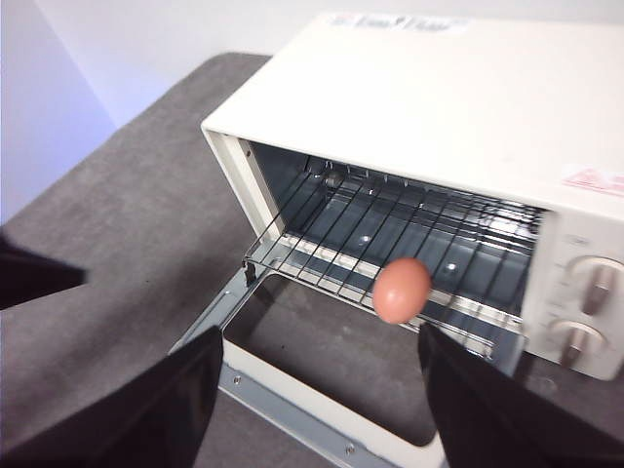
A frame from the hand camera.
Check whether the width of the egg is under 0.03 metres.
a: Yes
b: No
Answer:
b: No
Guess how far the egg is from the lens.
a: 0.115 metres
b: 0.362 metres
c: 0.204 metres
Answer:
b: 0.362 metres
